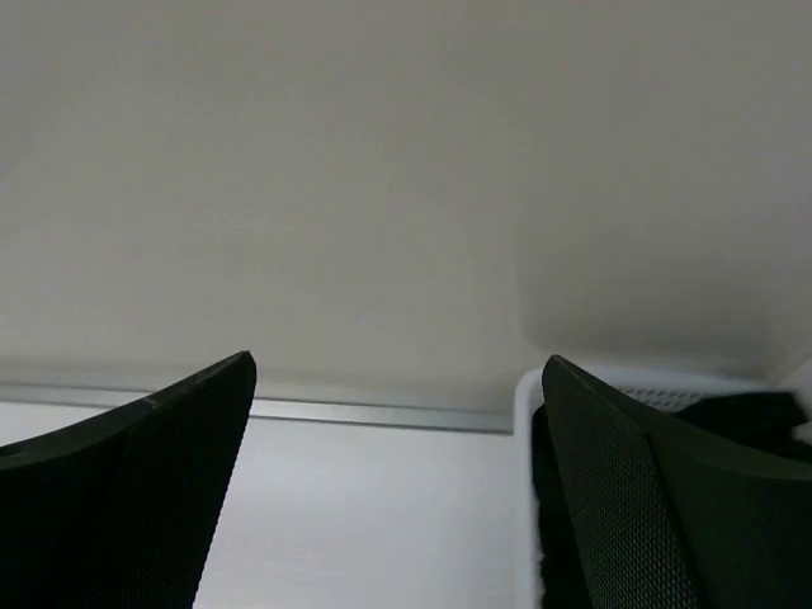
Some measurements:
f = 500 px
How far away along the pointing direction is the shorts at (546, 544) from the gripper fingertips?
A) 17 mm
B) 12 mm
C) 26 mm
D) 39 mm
D

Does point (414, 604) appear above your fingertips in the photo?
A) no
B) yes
A

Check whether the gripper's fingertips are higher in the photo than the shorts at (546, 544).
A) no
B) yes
B

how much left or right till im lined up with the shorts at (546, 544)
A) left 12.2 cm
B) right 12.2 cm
B

